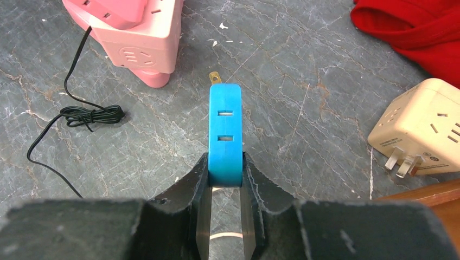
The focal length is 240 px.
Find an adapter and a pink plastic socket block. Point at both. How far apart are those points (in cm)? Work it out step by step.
Adapter: at (414, 135), depth: about 17.8 cm
Pink plastic socket block: at (141, 47), depth: about 18.9 cm
Gap in the image plane: about 22.5 cm
Depth gap = 18.9 - 17.8 = 1.1 cm
Straight-line distance = sqrt(gap in the image plane^2 + depth gap^2) = sqrt(22.5^2 + 1.1^2) = 22.5 cm
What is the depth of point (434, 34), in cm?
21.9
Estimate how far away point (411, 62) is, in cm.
25.3
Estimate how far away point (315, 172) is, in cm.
22.7
